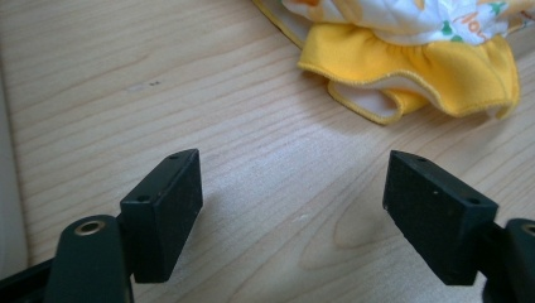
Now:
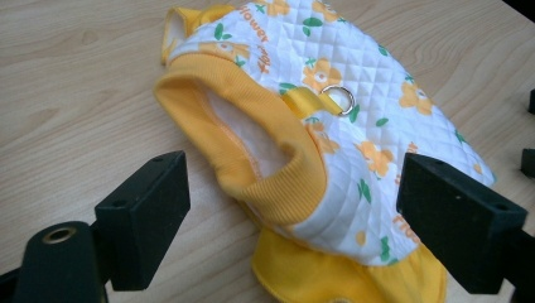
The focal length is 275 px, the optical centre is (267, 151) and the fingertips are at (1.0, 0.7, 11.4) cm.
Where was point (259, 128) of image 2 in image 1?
out of view
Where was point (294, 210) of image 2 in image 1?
out of view
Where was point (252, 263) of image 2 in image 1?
[299, 62]
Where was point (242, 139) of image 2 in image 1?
out of view
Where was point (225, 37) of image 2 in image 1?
out of view
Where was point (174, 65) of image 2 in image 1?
out of view
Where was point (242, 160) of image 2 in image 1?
out of view
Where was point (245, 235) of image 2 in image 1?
[291, 54]
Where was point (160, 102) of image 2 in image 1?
out of view
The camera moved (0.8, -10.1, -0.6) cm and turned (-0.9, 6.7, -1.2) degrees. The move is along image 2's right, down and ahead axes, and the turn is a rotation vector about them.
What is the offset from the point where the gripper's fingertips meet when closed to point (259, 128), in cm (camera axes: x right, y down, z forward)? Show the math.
Same point in image 1: out of view, so can't triangulate
Estimated depth ≈ 13.7 cm
Right of the camera = (x - centre x) · depth / focal length = (259 - 267) · 13.7 / 275 = -0.4 cm
Down from the camera = (y - centre y) · depth / focal length = (128 - 151) · 13.7 / 275 = -1.1 cm
From the fingertips = (right, down, depth) - fingertips = (-0.4, -1.1, 13.7) - (1.0, 0.7, 11.4) = (-1.4, -1.8, 2.3) cm
Between the fingers? no
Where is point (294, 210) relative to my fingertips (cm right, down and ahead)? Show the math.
Same point in image 1: out of view, so can't triangulate
Estimated depth ≈ 11.5 cm
Right of the camera = (x - centre x) · depth / focal length = (294 - 267) · 11.5 / 275 = 1.1 cm
Down from the camera = (y - centre y) · depth / focal length = (210 - 151) · 11.5 / 275 = 2.5 cm
From the fingertips = (right, down, depth) - fingertips = (1.1, 2.5, 11.5) - (1.0, 0.7, 11.4) = (0.1, 1.8, 0.1) cm
Between the fingers? maybe
